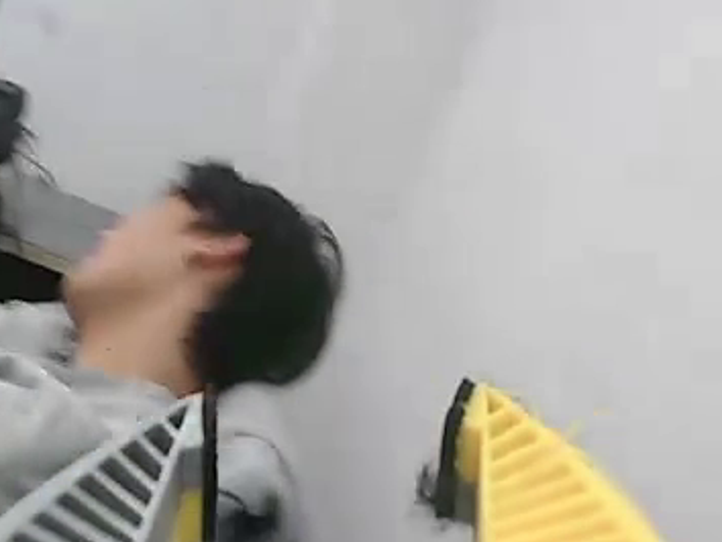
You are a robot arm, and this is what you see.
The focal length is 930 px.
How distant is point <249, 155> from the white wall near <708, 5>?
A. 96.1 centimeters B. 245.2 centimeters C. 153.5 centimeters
A. 96.1 centimeters

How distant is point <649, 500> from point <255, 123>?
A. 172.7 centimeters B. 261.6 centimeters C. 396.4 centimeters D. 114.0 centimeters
D. 114.0 centimeters

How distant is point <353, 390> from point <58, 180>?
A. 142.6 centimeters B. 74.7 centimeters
B. 74.7 centimeters

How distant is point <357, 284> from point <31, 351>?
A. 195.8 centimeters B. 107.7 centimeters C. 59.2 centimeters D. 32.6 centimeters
B. 107.7 centimeters

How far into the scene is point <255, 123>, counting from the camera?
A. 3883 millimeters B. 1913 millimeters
B. 1913 millimeters

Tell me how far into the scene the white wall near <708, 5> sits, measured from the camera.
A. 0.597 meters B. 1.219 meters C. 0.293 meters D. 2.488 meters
B. 1.219 meters

